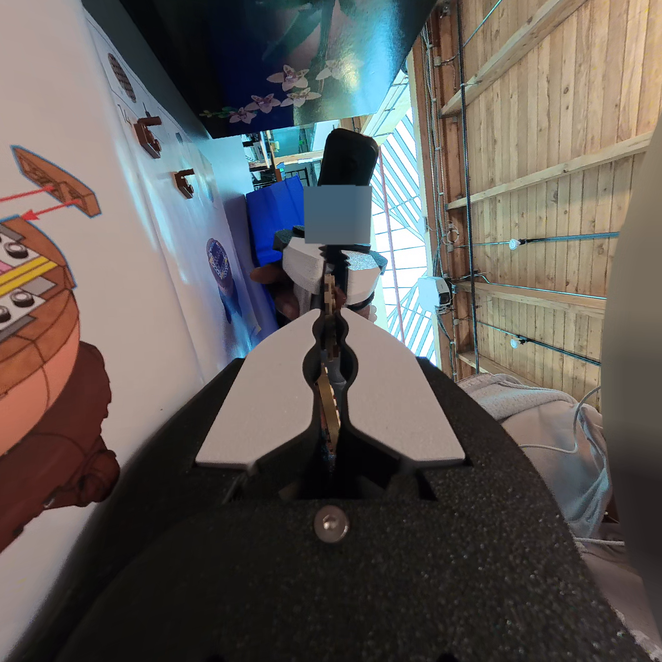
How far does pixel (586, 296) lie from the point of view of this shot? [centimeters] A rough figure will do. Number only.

271

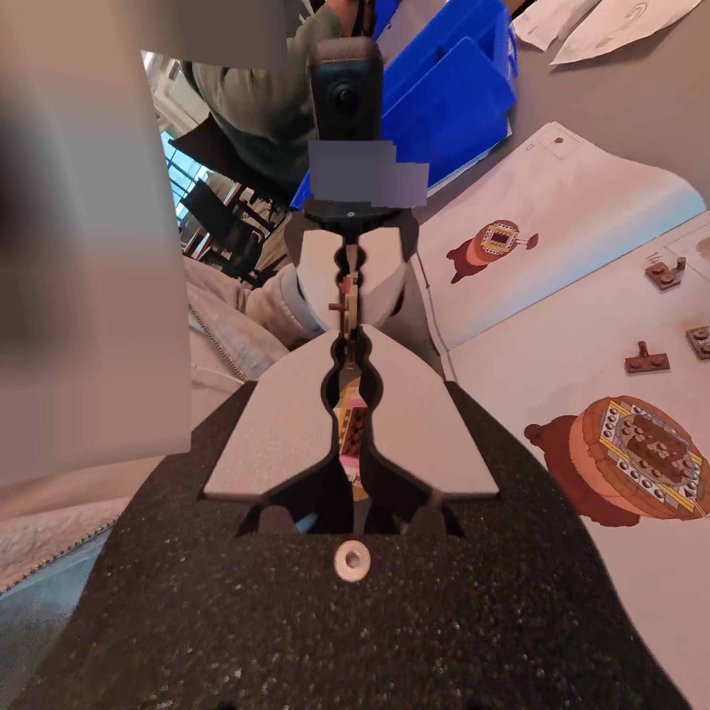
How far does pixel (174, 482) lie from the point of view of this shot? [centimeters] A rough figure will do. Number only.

7

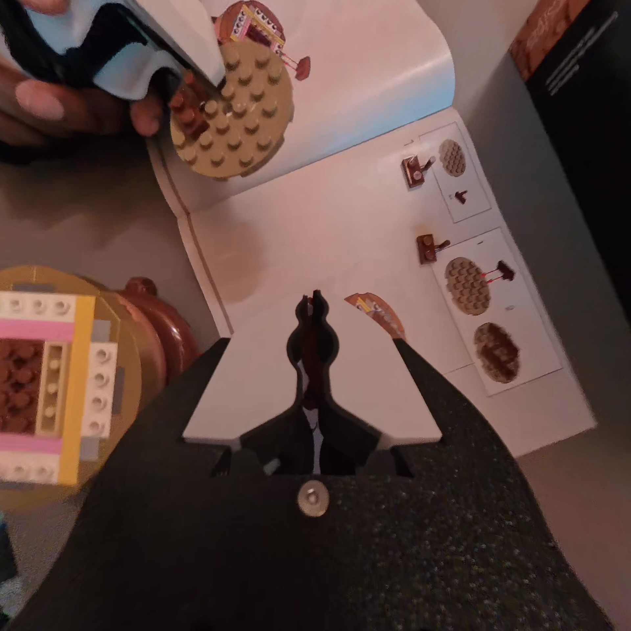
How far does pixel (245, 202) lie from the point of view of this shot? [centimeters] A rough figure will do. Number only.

16

